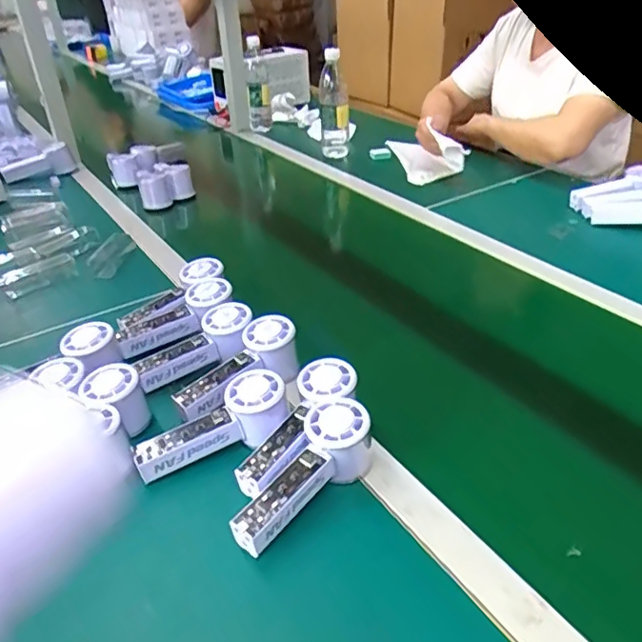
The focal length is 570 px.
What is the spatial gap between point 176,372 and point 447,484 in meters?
1.27

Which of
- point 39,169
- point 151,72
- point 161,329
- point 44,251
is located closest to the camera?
point 161,329

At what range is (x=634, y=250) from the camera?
3.171 ft

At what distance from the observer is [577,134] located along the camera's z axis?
1107mm

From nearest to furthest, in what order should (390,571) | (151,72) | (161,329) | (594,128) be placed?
(390,571) < (161,329) < (594,128) < (151,72)

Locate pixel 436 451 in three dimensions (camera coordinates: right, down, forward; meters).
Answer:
(0.350, 0.396, 1.737)

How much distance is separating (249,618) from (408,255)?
1.25m

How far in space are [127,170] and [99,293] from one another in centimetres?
41.8

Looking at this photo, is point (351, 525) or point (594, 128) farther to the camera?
point (594, 128)

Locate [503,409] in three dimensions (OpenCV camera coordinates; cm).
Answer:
(51.9, 25.1, 163.5)

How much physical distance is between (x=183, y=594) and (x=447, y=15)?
2365mm

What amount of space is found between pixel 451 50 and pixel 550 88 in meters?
1.18

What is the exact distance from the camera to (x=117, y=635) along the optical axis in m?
0.41

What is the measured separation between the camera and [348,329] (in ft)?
5.67

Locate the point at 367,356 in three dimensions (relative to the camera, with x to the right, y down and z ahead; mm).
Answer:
(139, 108, 1733)

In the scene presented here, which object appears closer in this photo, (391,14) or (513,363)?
(513,363)

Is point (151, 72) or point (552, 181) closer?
point (552, 181)

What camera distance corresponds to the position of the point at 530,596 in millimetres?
427

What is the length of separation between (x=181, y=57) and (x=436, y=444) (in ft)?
5.86

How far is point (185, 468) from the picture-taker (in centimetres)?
54.1

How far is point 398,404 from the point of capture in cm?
178.4

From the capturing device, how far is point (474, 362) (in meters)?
1.66

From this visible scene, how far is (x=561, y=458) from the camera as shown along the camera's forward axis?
4.955 ft
